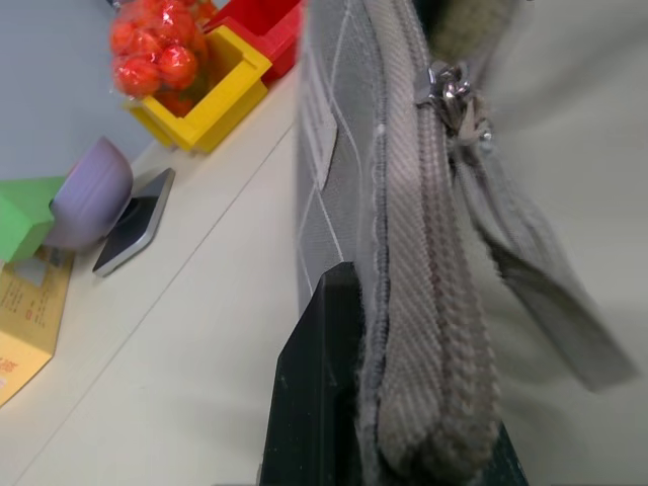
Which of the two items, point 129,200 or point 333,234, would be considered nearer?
point 333,234

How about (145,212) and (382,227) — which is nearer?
(382,227)

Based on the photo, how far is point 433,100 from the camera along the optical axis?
0.222ft

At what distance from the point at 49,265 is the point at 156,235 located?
0.148m

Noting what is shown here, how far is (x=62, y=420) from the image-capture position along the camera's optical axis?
0.825ft

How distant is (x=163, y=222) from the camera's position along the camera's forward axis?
14.82 inches

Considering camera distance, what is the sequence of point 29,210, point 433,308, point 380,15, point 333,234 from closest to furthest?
point 433,308 < point 380,15 < point 333,234 < point 29,210

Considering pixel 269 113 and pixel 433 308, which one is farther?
pixel 269 113

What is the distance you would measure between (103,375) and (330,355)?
0.250 meters

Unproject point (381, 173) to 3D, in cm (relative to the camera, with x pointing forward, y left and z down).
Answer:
(6.6, -1.0, -1.2)

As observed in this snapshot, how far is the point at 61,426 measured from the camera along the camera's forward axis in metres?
0.248

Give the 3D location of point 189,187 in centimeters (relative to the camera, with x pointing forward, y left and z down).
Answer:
(39.1, 13.0, -5.6)

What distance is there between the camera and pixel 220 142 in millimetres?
423

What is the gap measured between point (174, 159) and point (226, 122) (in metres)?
0.110

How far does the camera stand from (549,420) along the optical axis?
3.72 inches

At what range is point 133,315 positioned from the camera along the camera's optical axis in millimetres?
288

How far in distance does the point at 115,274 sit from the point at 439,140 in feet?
1.203

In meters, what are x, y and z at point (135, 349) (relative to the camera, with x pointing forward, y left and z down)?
(0.252, 0.119, 0.067)

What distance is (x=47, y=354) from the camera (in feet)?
1.056

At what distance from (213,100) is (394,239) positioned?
38.4 centimetres

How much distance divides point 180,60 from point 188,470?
1.195 ft

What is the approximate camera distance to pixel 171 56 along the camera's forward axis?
386 millimetres

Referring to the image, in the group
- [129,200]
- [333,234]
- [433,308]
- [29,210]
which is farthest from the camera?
[129,200]
